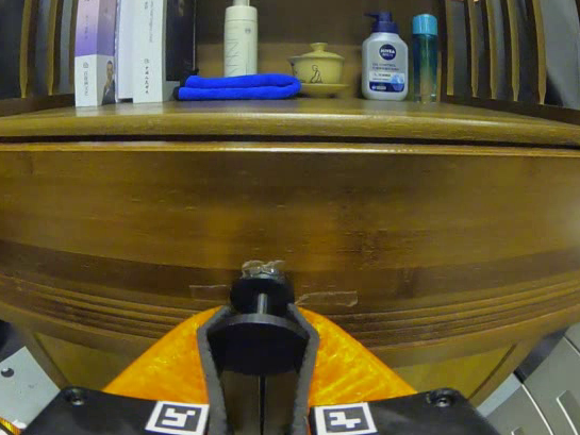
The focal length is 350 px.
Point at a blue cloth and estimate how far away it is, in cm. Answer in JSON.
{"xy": [266, 84], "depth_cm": 37.6}
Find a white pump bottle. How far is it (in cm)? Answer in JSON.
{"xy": [243, 20], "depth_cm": 40.0}
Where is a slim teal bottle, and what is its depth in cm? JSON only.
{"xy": [423, 23], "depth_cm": 39.7}
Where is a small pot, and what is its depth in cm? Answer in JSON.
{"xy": [318, 66], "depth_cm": 42.5}
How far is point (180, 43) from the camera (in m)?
0.40
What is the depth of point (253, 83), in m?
0.37
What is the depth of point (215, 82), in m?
0.37
